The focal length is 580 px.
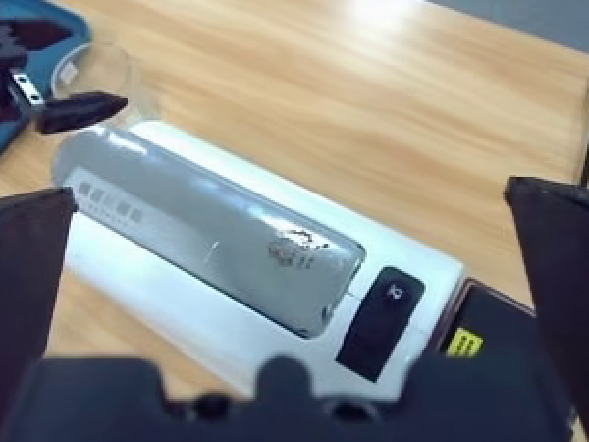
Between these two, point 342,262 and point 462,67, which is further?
point 462,67

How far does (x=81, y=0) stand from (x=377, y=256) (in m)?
0.55

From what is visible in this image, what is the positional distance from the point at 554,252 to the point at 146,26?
1.981 feet

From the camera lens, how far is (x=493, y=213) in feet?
1.62

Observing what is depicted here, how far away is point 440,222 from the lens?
49.7cm

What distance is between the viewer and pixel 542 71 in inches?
21.46

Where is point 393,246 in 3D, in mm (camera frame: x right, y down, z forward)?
(46, 12, 274)

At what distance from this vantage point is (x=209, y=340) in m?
0.28

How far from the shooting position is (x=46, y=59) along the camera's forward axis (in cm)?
62.6

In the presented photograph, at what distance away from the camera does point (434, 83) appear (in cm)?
55.5

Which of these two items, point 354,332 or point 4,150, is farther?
point 4,150

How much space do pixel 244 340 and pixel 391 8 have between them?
44.5 cm

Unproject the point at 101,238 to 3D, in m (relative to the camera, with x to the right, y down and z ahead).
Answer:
(-0.097, 0.009, 0.291)

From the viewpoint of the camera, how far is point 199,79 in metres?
0.59

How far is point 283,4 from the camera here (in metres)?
0.62

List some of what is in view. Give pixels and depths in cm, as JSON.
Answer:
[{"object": "coffee machine", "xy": [224, 244], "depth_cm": 27.1}]

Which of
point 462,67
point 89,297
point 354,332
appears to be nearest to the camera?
point 354,332

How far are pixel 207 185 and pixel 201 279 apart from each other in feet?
0.16
